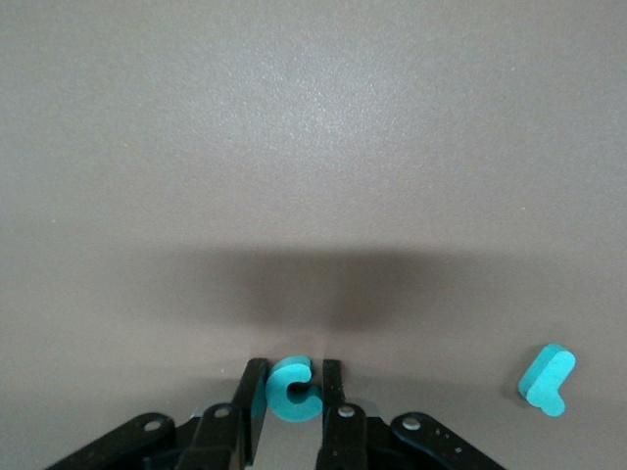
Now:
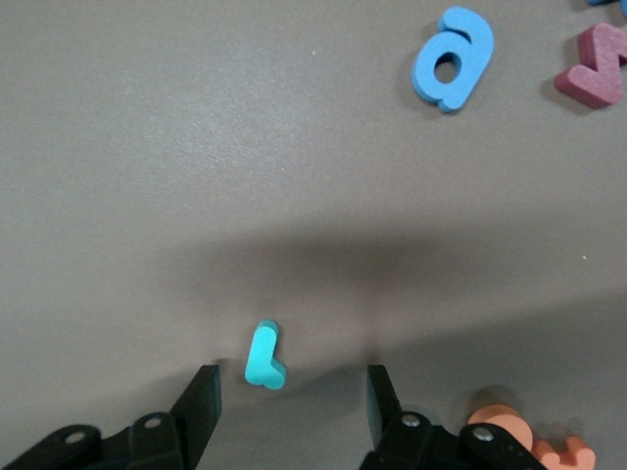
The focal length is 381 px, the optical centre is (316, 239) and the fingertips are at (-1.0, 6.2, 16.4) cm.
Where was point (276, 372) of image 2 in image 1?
[559, 399]
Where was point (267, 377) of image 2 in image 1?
[549, 402]
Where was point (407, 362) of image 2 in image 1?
out of view
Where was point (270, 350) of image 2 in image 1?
[563, 376]
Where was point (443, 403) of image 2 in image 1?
out of view
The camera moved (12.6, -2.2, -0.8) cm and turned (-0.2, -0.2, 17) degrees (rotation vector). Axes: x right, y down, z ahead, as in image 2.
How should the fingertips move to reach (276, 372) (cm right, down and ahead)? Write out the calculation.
In image 1: (559, 399)
Lens distortion: small
Corrected for the turn = (559, 399) rotated by (0.2, 0.2, -17) degrees = (597, 320)
Shift in x = 597 - 276 = 321 px
Pixels from centre = 597 - 316 = 281 px
Depth = (focal length * move right - pixels from centre * move ahead) / shift = (381 * 12.6 - 281 * (-0.8)) / 321 = (4800.6 - (-224.8)) / 321 = 5025.4 / 321 = 15.7 cm
Right of the camera = (x - centre x) * depth / focal length = (276 - 316) * 15.7 / 381 = -1.6 cm
Down from the camera = (y - centre y) * depth / focal length = (372 - 239) * 15.7 / 381 = 5.5 cm
Offset = (right, down, depth) - fingertips = (-1.6, 5.5, 15.7) - (-1.0, 6.2, 16.4) = (-0.6, -0.7, -0.7) cm
Is that point where the fingertips would close? yes
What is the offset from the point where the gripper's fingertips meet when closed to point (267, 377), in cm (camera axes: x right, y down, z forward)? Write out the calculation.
In image 1: (549, 402)
Lens distortion: small
Corrected for the turn = (549, 402) rotated by (0.2, 0.2, -17) degrees = (588, 325)
Shift in x = 588 - 267 = 321 px
Pixels from centre = 588 - 316 = 272 px
Depth = (focal length * move right - pixels from centre * move ahead) / shift = (381 * 12.6 - 272 * (-0.8)) / 321 = (4800.6 - (-217.6)) / 321 = 5018.2 / 321 = 15.6 cm
Right of the camera = (x - centre x) * depth / focal length = (267 - 316) * 15.6 / 381 = -2.0 cm
Down from the camera = (y - centre y) * depth / focal length = (377 - 239) * 15.6 / 381 = 5.7 cm
Offset = (right, down, depth) - fingertips = (-2.0, 5.7, 15.6) - (-1.0, 6.2, 16.4) = (-1.0, -0.5, -0.8) cm
Is that point where the fingertips would close? yes
